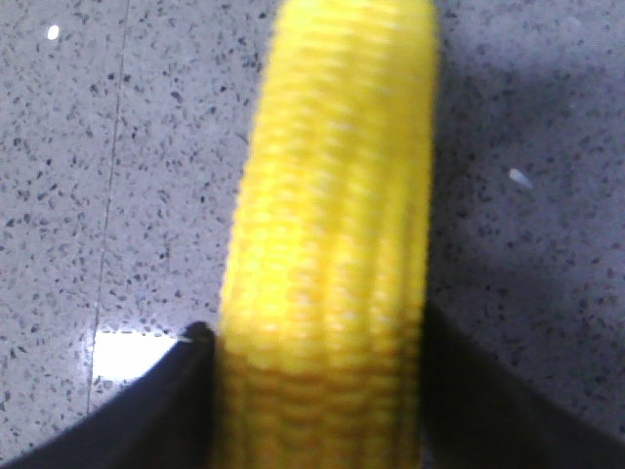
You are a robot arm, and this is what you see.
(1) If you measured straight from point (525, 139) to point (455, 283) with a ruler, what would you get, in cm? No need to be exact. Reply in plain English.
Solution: In the real scene, point (525, 139) and point (455, 283) are separated by 5 centimeters, point to point.
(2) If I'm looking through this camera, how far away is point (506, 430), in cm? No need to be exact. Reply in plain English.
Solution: The distance between the lens and point (506, 430) is 8 centimeters.
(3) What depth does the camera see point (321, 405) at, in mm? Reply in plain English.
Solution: From the viewpoint of this photo, point (321, 405) is 94 millimeters away.
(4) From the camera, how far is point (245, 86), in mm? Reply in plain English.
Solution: The depth of point (245, 86) is 153 millimeters.
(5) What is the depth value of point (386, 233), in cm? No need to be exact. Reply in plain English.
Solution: Point (386, 233) appears at a camera distance of 10 centimeters.
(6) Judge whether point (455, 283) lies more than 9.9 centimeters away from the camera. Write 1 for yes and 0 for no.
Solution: 1
